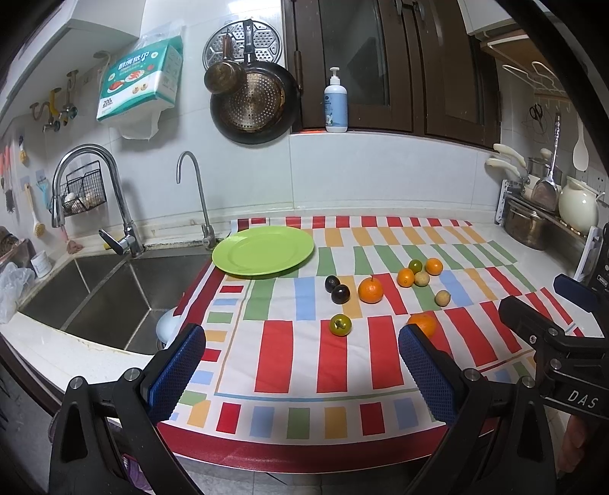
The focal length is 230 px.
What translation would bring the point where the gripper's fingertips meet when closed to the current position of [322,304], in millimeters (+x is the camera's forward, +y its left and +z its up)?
(224, -32, -36)

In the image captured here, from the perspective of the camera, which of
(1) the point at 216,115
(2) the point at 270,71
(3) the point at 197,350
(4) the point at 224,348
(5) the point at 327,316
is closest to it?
(3) the point at 197,350

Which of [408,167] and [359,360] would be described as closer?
[359,360]

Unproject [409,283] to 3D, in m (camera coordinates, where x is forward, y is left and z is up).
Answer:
(0.365, -0.181, -0.041)

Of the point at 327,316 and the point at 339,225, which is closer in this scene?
the point at 327,316

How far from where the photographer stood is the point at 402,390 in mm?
214

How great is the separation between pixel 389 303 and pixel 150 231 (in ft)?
2.364

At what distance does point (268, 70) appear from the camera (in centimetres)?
41.7

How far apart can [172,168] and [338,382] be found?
0.669 meters

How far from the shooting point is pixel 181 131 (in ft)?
1.697

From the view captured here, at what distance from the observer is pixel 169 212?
25.12 inches

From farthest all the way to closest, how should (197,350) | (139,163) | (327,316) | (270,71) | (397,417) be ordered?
(139,163) > (270,71) > (327,316) > (397,417) > (197,350)

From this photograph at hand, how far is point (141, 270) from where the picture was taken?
1.934ft

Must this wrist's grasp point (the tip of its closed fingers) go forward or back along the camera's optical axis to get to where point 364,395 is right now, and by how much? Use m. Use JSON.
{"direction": "forward", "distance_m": 0.086}

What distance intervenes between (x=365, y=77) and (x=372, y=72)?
0.027 metres

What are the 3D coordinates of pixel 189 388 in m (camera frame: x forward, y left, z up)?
(0.226, 0.135, -0.156)

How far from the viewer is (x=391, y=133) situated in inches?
23.01

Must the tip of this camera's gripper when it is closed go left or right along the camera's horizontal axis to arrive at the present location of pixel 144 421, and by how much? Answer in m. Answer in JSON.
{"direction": "left", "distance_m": 0.044}

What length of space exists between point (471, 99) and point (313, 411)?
0.941 m

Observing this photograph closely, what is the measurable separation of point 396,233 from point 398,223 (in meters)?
0.065

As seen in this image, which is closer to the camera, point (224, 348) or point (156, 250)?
point (224, 348)

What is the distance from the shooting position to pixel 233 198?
2.049 feet

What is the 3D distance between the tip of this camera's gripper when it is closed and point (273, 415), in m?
0.150

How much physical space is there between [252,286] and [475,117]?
876mm

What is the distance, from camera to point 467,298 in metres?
0.329

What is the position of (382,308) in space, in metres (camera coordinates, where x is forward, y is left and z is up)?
(0.337, -0.123, -0.075)

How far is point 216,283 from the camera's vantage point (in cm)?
41.6
